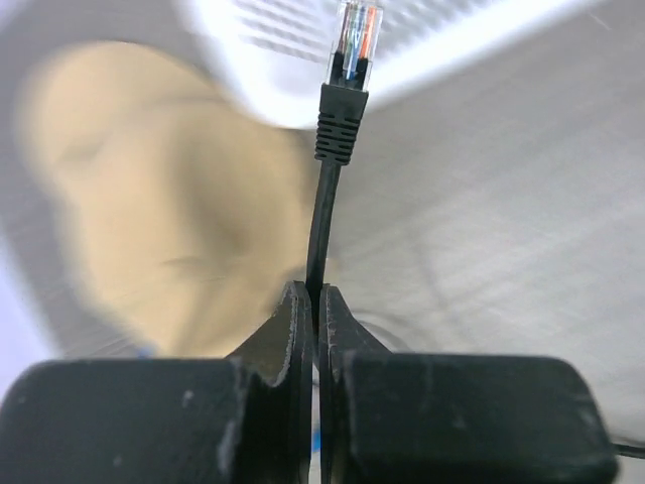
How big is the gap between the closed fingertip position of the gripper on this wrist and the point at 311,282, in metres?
0.011

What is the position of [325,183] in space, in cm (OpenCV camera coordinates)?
(0.1, -2.1, 13.5)

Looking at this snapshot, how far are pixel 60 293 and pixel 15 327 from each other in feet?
0.267

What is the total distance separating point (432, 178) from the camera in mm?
261

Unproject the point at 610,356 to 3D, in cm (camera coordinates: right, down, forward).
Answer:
(18.1, 7.1, 24.7)

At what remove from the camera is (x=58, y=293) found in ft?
1.238

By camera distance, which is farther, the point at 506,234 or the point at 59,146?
the point at 59,146

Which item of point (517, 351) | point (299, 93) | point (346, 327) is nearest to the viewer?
point (346, 327)

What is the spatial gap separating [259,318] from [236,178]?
3.98 inches

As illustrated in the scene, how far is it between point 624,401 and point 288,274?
0.231 meters

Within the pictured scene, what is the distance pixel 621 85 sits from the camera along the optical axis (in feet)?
0.734

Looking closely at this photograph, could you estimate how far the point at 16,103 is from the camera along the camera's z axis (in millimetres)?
356

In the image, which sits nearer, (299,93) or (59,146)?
(299,93)

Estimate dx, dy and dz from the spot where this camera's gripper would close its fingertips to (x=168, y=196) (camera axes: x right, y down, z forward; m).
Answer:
(-0.079, -0.044, 0.060)

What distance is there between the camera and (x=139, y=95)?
0.994ft

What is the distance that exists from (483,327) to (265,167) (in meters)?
0.178

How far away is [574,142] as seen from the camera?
235mm

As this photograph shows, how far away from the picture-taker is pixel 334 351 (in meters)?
0.083

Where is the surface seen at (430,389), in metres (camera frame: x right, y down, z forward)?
(0.009, 0.012, 0.033)

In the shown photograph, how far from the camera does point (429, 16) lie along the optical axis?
24.5 centimetres

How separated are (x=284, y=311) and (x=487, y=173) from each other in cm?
19.2

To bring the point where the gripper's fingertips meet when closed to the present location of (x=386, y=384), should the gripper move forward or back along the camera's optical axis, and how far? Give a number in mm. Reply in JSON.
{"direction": "back", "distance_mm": 116}

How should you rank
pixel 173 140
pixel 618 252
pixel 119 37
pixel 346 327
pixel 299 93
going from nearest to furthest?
1. pixel 346 327
2. pixel 299 93
3. pixel 173 140
4. pixel 618 252
5. pixel 119 37

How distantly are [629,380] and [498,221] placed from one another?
5.06 inches

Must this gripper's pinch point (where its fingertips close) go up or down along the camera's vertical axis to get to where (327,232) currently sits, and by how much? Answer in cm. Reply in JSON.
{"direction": "up", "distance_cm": 2.2}

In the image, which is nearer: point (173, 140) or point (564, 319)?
point (173, 140)

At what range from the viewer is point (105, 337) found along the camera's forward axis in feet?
1.207
